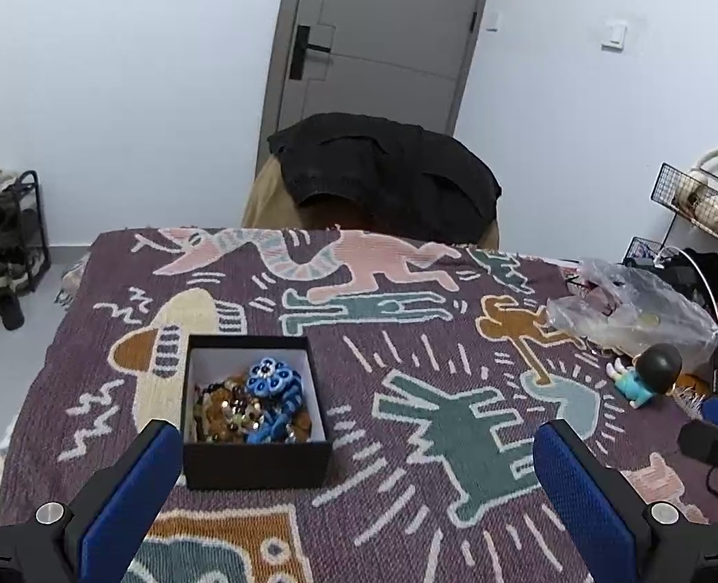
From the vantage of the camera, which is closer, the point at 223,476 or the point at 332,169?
the point at 223,476

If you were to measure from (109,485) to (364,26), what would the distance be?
184.1cm

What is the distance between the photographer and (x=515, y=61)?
4.608ft

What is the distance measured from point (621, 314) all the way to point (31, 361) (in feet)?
5.520

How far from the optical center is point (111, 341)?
1.227 feet

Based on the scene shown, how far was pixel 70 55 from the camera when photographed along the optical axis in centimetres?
120.7

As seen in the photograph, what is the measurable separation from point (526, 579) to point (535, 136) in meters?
1.441

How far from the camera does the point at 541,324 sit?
0.572 metres

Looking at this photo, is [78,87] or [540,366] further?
[78,87]

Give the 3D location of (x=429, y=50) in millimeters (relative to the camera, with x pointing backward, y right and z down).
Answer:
(-1636, 312, -1073)

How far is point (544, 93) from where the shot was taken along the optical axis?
4.189 ft

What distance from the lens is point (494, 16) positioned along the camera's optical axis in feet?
4.898

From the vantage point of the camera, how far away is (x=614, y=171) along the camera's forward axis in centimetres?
102.3

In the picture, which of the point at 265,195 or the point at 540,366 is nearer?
the point at 540,366

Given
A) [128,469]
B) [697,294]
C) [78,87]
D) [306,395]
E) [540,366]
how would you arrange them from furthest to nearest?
1. [78,87]
2. [697,294]
3. [540,366]
4. [306,395]
5. [128,469]

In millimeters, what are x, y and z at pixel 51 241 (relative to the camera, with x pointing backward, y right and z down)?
(-1595, -1450, -244)

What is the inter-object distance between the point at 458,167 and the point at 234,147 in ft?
3.824

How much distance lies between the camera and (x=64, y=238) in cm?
161.5

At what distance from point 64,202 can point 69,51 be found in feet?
2.232

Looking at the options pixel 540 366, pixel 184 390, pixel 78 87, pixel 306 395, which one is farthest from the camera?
pixel 78 87

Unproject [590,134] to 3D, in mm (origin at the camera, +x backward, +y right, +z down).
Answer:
(-1100, 717, -488)

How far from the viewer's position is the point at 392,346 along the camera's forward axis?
46.9 centimetres

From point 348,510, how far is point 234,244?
0.408 m
